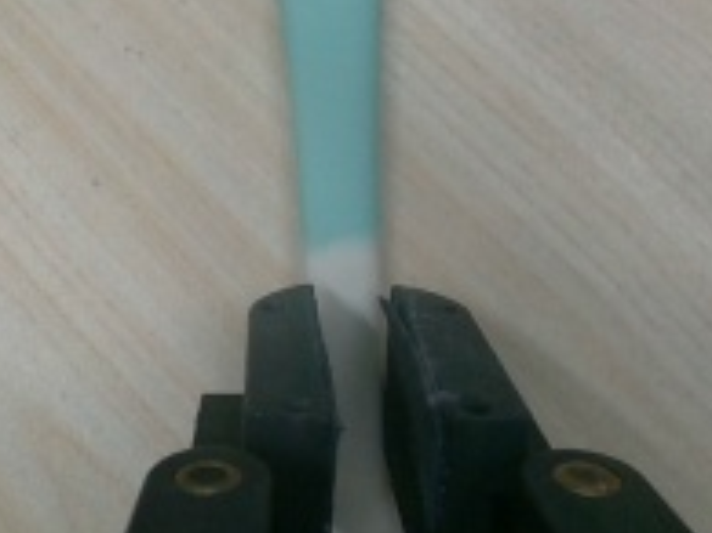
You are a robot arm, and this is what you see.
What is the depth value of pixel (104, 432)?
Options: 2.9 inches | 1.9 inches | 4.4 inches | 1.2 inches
4.4 inches
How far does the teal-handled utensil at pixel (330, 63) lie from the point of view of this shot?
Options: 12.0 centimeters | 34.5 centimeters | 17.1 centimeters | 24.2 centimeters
12.0 centimeters
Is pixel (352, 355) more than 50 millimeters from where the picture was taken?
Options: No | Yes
Yes
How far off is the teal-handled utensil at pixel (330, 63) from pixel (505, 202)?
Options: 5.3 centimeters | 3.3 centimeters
3.3 centimeters
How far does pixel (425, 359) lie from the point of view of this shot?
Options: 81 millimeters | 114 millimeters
81 millimeters
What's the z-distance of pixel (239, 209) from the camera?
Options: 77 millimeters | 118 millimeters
118 millimeters
